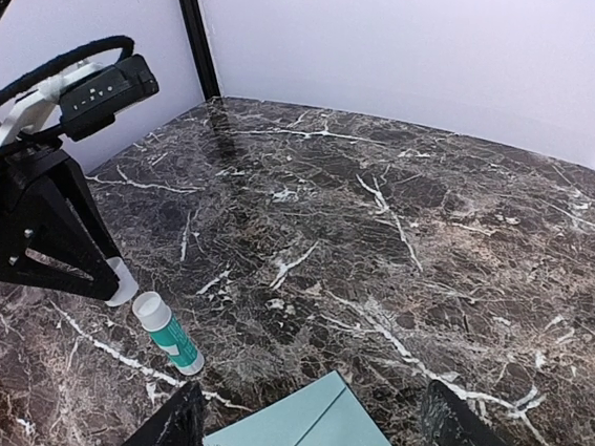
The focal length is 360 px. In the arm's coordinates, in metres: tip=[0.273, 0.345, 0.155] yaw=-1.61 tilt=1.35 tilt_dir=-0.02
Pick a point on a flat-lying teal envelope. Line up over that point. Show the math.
Flat-lying teal envelope: pixel (319, 427)
Going straight down, the gripper lands: below the picture
Error right in the picture: about -0.012 m
Error up in the picture: about 0.039 m
Picture right, in the arm's axes = (cos(yaw), sin(yaw)) = (cos(-1.61), sin(-1.61)) = (-0.039, -0.999)
Picture up, in the arm's axes = (-sin(yaw), cos(yaw)) = (0.999, -0.039)
Move = error right * picture right + error up * picture up = -0.012 * (-0.039, -0.999) + 0.039 * (0.999, -0.039) = (0.039, 0.010) m
Target = tip + move = (0.273, 0.345) + (0.039, 0.010) = (0.312, 0.355) m
Length of the move = sqrt(0.039^2 + 0.010^2) = 0.040 m
Already lined up (within 0.02 m)? 0.040 >= 0.02, so no
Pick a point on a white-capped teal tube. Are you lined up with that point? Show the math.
White-capped teal tube: pixel (154, 314)
Going straight down, the gripper lands: below the picture
Error right in the picture: about -0.110 m
Error up in the picture: about 0.086 m
Picture right, in the arm's axes = (cos(yaw), sin(yaw)) = (cos(-1.61), sin(-1.61)) = (-0.039, -0.999)
Picture up, in the arm's axes = (-sin(yaw), cos(yaw)) = (0.999, -0.039)
Move = error right * picture right + error up * picture up = -0.110 * (-0.039, -0.999) + 0.086 * (0.999, -0.039) = (0.090, 0.107) m
Target = tip + move = (0.273, 0.345) + (0.090, 0.107) = (0.363, 0.452) m
Length of the move = sqrt(0.090^2 + 0.107^2) = 0.140 m
Lined up (within 0.02 m)? 0.140 >= 0.02, so no
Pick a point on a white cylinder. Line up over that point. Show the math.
White cylinder: pixel (128, 285)
Going straight down, the gripper lands: below the picture
Error right in the picture: about -0.119 m
Error up in the picture: about 0.088 m
Picture right, in the arm's axes = (cos(yaw), sin(yaw)) = (cos(-1.61), sin(-1.61)) = (-0.039, -0.999)
Picture up, in the arm's axes = (-sin(yaw), cos(yaw)) = (0.999, -0.039)
Move = error right * picture right + error up * picture up = -0.119 * (-0.039, -0.999) + 0.088 * (0.999, -0.039) = (0.093, 0.115) m
Target = tip + move = (0.273, 0.345) + (0.093, 0.115) = (0.366, 0.460) m
Length of the move = sqrt(0.093^2 + 0.115^2) = 0.148 m
Already lined up (within 0.02 m)? 0.148 >= 0.02, so no
